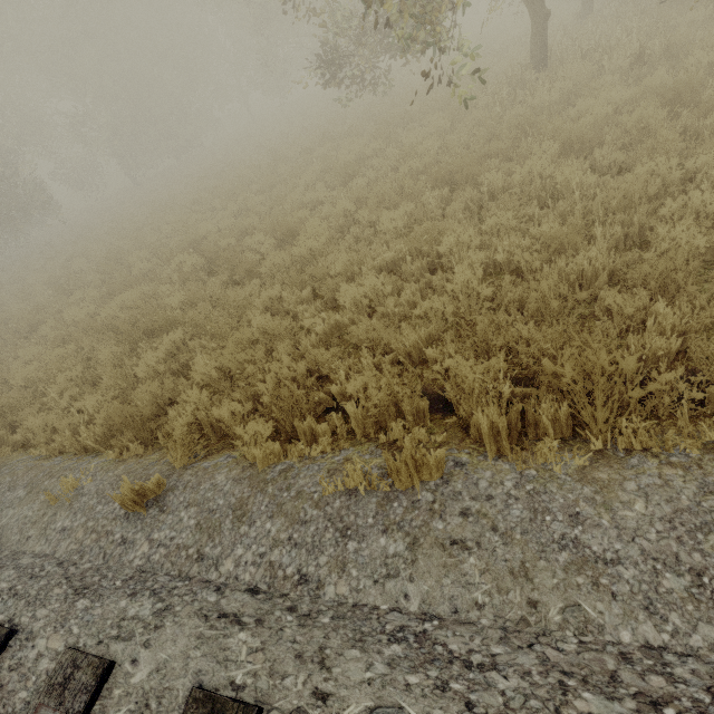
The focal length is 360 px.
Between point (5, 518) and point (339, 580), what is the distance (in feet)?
14.8

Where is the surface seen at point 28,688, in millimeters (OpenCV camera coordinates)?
(-2319, 2342, 2520)

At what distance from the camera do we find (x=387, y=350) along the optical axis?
4.45m

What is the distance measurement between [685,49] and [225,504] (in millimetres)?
11783

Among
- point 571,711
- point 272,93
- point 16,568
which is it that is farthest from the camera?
point 272,93

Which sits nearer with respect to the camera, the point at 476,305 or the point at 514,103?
the point at 476,305

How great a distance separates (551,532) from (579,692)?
73 centimetres

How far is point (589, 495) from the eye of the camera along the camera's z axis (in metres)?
2.25

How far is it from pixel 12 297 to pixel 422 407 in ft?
67.0

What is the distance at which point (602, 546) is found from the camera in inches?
80.1

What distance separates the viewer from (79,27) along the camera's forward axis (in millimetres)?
22281

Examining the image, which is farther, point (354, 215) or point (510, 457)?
point (354, 215)

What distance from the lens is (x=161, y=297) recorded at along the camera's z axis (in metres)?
8.44

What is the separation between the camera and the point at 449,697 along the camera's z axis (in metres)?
1.73

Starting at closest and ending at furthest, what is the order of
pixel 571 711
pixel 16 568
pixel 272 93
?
1. pixel 571 711
2. pixel 16 568
3. pixel 272 93

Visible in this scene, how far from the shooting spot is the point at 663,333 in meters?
3.19

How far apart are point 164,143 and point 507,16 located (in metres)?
25.6

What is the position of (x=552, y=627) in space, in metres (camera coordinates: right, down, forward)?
(1.03, 1.42, 1.87)

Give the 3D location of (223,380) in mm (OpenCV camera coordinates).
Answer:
(-1953, 351, 5230)

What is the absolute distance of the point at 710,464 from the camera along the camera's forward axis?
2.23 m

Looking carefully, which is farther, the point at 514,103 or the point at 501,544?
the point at 514,103

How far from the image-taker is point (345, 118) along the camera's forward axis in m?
16.5

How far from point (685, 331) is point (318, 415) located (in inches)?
145
